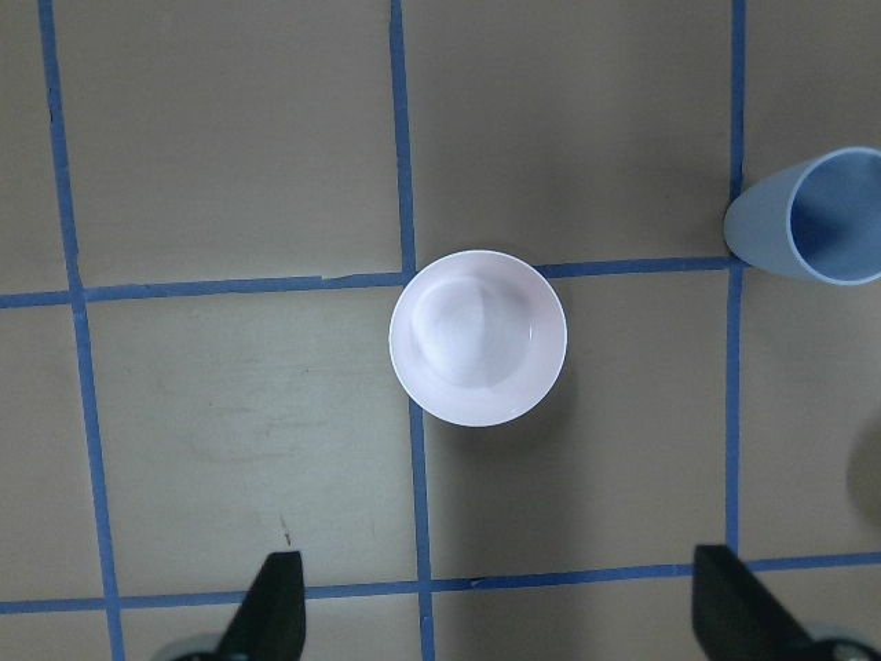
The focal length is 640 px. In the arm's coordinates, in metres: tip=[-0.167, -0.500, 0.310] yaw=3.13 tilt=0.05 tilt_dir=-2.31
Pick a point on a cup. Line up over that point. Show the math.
Cup: pixel (805, 223)
Spot straight below the gripper: (451, 377)
Gap right in the picture ~ 0.255 m
Gap up in the picture ~ 0.107 m
Picture right, in the arm's axes = (cos(yaw), sin(yaw)) = (cos(3.13), sin(3.13)) = (-1.000, 0.012)
Picture up, in the arm's axes = (-sin(yaw), cos(yaw)) = (-0.012, -1.000)
Move = gap right * picture right + gap up * picture up = 0.255 * (-1.000, 0.012) + 0.107 * (-0.012, -1.000) = (-0.256, -0.104) m
New position = tip + move = (-0.167, -0.500) + (-0.256, -0.104) = (-0.423, -0.604) m
Distance to move = sqrt((-0.256)**2 + (-0.104)**2) = 0.276 m
Lined up before the move (within 0.02 m)? 0.276 >= 0.02, so no
